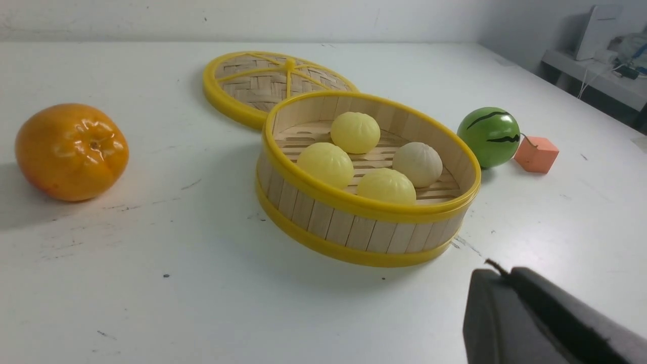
Tell me how wide one of the buns is. Give it in inches. 2.2 inches.
